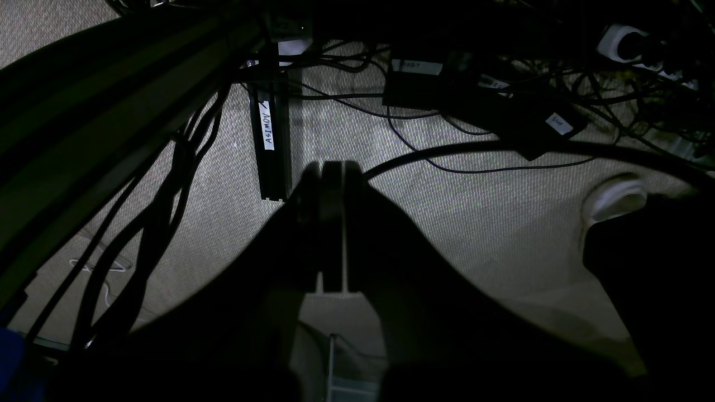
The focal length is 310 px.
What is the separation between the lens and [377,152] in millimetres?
616

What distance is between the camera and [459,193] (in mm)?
651

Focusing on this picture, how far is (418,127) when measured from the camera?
1.885ft

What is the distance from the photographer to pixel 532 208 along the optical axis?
2.199ft

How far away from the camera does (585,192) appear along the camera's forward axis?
25.17 inches

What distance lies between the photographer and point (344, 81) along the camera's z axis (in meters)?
0.529

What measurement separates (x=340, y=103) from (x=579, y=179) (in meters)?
0.508

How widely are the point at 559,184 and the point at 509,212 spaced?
0.368 ft

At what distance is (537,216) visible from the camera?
26.86 inches

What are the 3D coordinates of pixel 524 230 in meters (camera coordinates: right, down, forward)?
(0.385, 0.067, 0.708)

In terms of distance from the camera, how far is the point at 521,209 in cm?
67.3

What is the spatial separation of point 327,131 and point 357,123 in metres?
0.060

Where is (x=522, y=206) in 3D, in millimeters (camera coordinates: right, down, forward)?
(358, 12, 669)

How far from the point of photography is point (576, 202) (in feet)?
2.158

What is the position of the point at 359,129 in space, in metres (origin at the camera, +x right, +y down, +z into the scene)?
(0.002, -0.138, 0.586)
